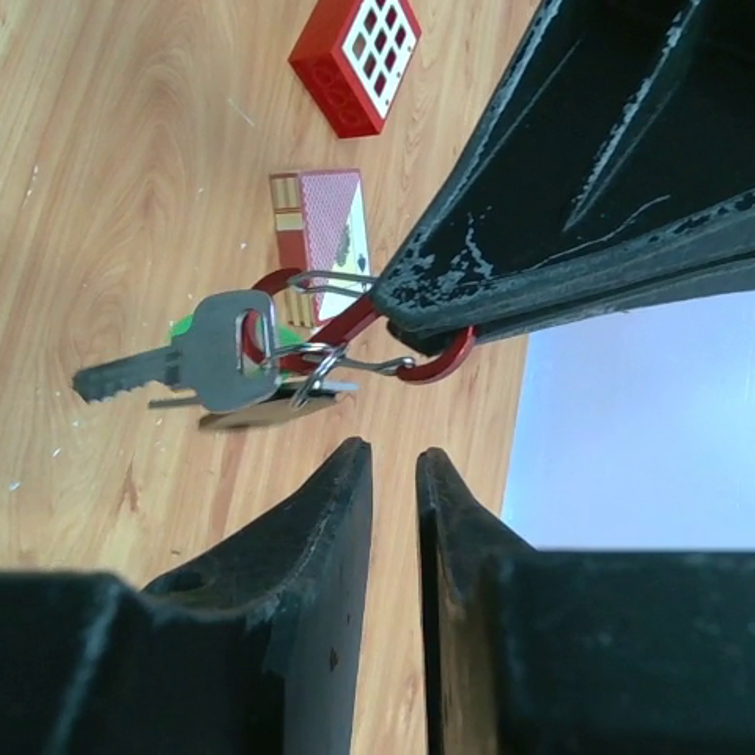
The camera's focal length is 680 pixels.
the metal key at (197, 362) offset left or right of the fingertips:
3.8 cm left
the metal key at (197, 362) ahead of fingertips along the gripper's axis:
0.6 cm
